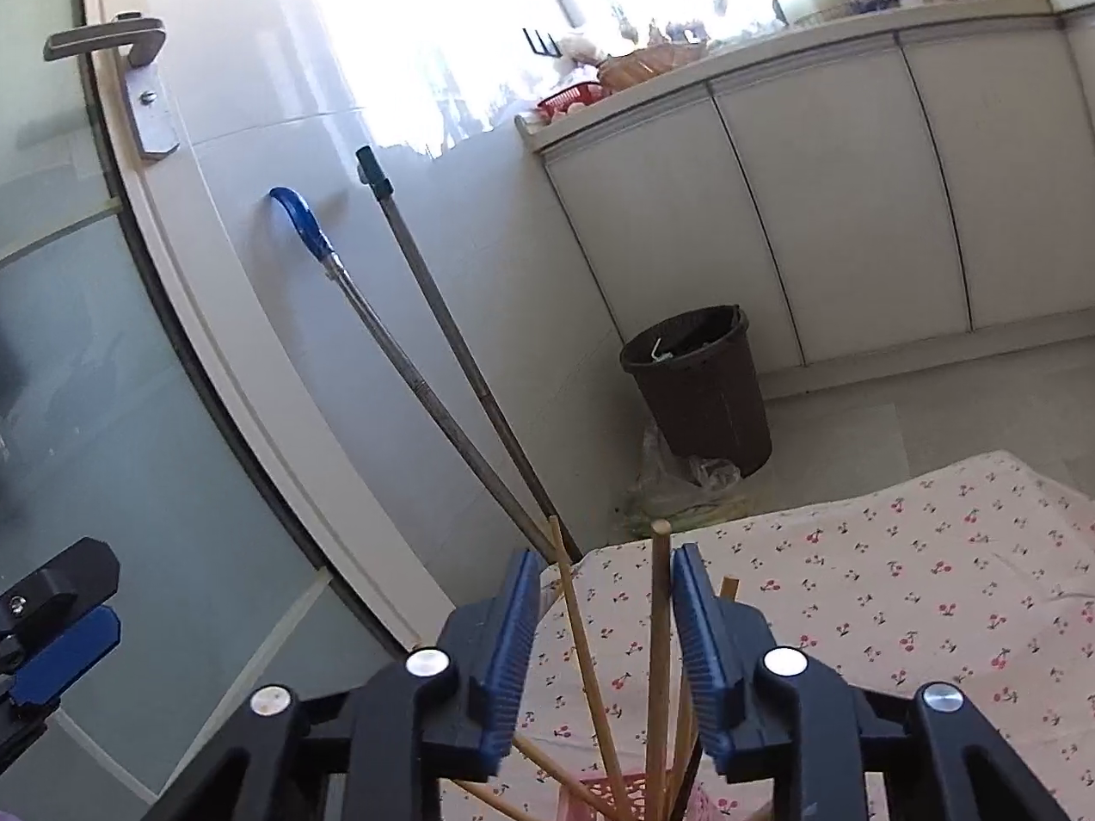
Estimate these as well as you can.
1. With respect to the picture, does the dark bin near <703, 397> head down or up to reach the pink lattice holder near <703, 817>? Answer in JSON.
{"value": "down"}
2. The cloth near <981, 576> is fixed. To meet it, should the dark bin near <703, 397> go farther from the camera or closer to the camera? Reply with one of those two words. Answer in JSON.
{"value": "closer"}
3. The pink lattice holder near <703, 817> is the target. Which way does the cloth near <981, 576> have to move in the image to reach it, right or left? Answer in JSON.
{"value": "left"}
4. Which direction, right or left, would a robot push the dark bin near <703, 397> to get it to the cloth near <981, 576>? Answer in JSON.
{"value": "right"}
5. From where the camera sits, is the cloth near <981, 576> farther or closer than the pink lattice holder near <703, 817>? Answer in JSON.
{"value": "farther"}
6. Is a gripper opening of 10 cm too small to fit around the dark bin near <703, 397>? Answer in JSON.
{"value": true}
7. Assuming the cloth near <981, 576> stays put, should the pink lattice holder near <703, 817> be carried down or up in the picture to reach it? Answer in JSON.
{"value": "up"}
